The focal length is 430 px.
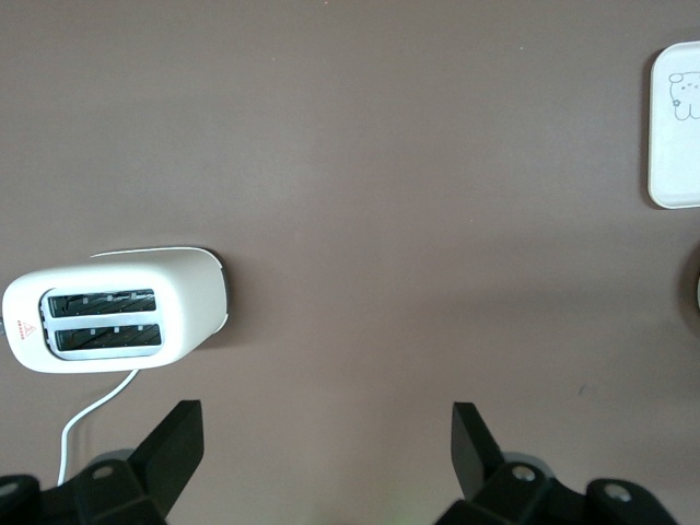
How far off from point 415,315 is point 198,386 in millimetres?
361

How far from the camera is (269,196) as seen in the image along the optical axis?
0.623 metres

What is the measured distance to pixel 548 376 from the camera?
65.2 centimetres

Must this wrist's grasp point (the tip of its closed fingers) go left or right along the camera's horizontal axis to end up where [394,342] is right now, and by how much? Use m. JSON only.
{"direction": "right", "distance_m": 0.073}

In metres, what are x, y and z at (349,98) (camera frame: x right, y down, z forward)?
(-0.006, -0.238, 0.599)

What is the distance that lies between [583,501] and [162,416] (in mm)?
711

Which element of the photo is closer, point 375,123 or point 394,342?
point 375,123

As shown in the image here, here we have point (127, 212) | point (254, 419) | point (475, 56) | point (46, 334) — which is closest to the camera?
point (46, 334)

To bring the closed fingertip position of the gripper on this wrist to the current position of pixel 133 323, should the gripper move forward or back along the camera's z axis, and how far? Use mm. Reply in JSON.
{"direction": "forward", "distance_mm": 363}

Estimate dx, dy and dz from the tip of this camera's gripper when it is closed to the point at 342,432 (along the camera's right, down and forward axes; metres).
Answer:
(-0.007, 0.202, 0.511)

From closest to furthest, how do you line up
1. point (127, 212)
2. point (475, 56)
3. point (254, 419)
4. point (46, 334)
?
point (46, 334), point (475, 56), point (127, 212), point (254, 419)

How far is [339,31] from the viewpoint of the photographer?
23.06 inches

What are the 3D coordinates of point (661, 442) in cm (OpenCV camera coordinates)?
(48.5, 27.6, 66.2)

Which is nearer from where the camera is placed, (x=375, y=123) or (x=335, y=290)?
(x=375, y=123)

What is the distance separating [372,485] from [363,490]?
0.057 feet

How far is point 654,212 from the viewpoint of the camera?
0.610 metres

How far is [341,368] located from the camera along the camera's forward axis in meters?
0.660

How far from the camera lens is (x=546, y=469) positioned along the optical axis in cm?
67.5

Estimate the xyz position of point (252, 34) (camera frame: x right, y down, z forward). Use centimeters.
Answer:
(-14.2, -32.6, 59.0)

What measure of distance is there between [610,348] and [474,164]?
35.1 centimetres

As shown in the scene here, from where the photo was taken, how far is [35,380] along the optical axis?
2.221ft

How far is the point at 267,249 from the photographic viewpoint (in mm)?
635

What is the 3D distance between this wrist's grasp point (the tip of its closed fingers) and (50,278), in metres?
0.481

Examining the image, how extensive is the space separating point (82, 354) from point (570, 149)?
2.309ft

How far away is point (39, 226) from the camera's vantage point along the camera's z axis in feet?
2.102

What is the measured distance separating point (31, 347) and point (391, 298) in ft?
1.531
